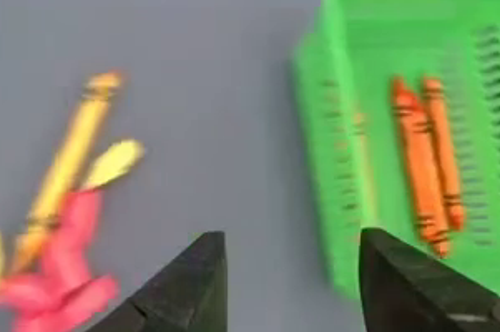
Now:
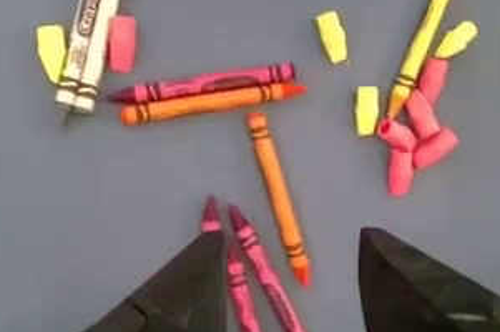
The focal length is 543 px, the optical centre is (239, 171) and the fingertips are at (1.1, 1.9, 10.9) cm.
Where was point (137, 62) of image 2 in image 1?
out of view
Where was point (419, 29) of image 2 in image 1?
[55, 156]
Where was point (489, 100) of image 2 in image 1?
[167, 232]
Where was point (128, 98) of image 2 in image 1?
out of view
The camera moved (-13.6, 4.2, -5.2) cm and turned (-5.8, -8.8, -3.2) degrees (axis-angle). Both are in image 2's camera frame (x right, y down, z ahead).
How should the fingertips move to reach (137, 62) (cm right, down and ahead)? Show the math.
In image 1: out of view, so can't triangulate
Estimated depth ≈ 25.8 cm
Right of the camera = (x − centre x) × depth / focal length = (137 − 239) × 25.8 / 543 = -4.8 cm
Down from the camera = (y − centre y) × depth / focal length = (62 − 171) × 25.8 / 543 = -5.2 cm
From the fingertips = (right, down, depth) − fingertips = (-4.8, -5.2, 25.8) − (1.1, 1.9, 10.9) = (-5.9, -7.1, 14.9) cm
Between the fingers? no
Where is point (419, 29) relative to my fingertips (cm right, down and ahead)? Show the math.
In image 1: (55, 156)
Lens distortion: small
Without the rotation = (55, 156) rotated by (5.8, 8.8, 3.2) degrees = (145, 95)
Parallax in x = 145 − 419 = -274 px
Pixels from centre = 145 − 239 = -94 px
Depth = (focal length × move right − pixels from centre × move ahead) / parallax = (543 × (-13.6) − (-94) × (-5.2)) / (-274) = (-7384.8 − 488.8) / (-274) = -7873.6 / (-274) = 28.7 cm
Right of the camera = (x − centre x) × depth / focal length = (419 − 239) × 28.7 / 543 = 9.5 cm
Down from the camera = (y − centre y) × depth / focal length = (29 − 171) × 28.7 / 543 = -7.5 cm
From the fingertips = (right, down, depth) − fingertips = (9.5, -7.5, 28.7) − (1.1, 1.9, 10.9) = (8.4, -9.4, 17.8) cm
Between the fingers? no
